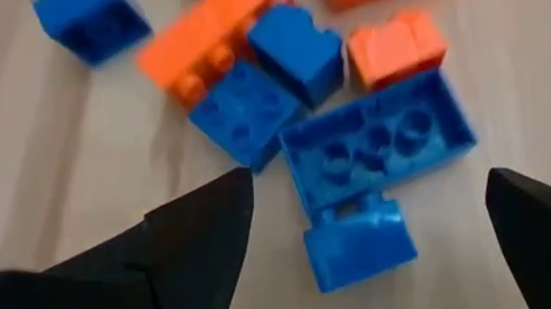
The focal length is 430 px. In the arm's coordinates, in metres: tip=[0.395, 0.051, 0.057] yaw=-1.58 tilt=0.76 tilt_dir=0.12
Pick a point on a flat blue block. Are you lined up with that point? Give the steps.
Flat blue block: pixel (376, 145)
Where the gripper would land if lowered vertically: (383, 201)
Offset right in the picture ≈ -0.001 m
Offset up in the picture ≈ 0.021 m
Picture right, in the arm's axes = (cos(yaw), sin(yaw)) = (cos(-1.58), sin(-1.58)) = (-0.009, -1.000)
Picture up, in the arm's axes = (-sin(yaw), cos(yaw)) = (1.000, -0.009)
Move = offset right * picture right + offset up * picture up = -0.001 * (-0.009, -1.000) + 0.021 * (1.000, -0.009) = (0.021, 0.001) m
New position = tip + move = (0.395, 0.051) + (0.021, 0.001) = (0.416, 0.052) m
Length of the move = sqrt(0.021^2 + 0.001^2) = 0.021 m
Lined up (within 0.02 m)? 0.021 >= 0.02, so no
